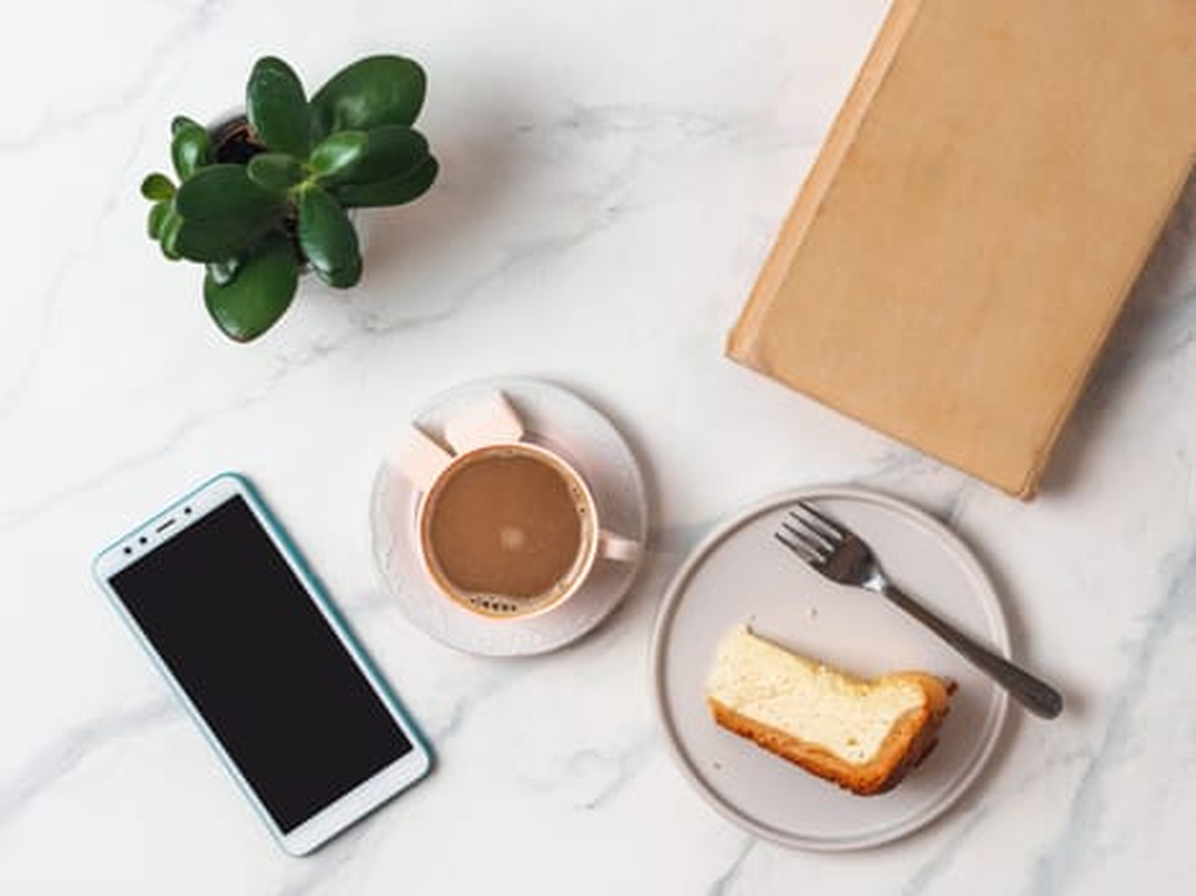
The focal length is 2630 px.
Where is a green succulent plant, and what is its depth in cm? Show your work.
Pixel: (290, 185)
Endpoints: (198, 262), (421, 70)
Size in the image = √((421 − 198)² + (262 − 70)²) = 294 px
Actual size ≈ 11.6 cm
Distance = focal length × actual size / size in the image = 2630 × 11.6 / 294 = 103.8 cm
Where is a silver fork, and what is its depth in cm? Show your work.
Pixel: (872, 577)
Endpoints: (790, 518), (1058, 712)
Size in the image = √((1058 − 790)² + (712 − 518)²) = 331 px
Actual size ≈ 13.9 cm
Distance = focal length × actual size / size in the image = 2630 × 13.9 / 331 = 110.4 cm
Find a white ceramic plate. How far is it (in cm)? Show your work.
Pixel: (836, 641)
Endpoints: (733, 820), (918, 510)
Size in the image = √((918 − 733)² + (820 − 510)²) = 361 px
Actual size ≈ 15.2 cm
Distance = focal length × actual size / size in the image = 2630 × 15.2 / 361 = 110.7 cm
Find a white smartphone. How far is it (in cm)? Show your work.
Pixel: (262, 661)
Endpoints: (162, 513), (367, 812)
Size in the image = √((367 − 162)² + (812 − 513)²) = 363 px
Actual size ≈ 15.6 cm
Distance = focal length × actual size / size in the image = 2630 × 15.6 / 363 = 113.0 cm
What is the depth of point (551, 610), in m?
1.101
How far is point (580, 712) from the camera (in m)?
1.131
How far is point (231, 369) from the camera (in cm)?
113.0
